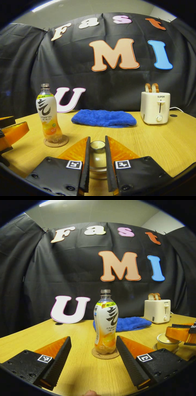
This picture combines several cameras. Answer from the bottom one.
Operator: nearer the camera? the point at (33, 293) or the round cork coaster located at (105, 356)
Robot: The round cork coaster located at (105, 356) sits closer.
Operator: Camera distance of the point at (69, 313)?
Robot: It's about 68.3 centimetres away.
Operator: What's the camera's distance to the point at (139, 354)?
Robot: Around 7.5 centimetres.
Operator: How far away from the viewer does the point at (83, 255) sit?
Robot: Depth: 68.1 centimetres.
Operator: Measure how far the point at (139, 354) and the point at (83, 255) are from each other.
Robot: roughly 80.8 centimetres
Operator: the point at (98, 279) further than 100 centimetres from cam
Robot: No.
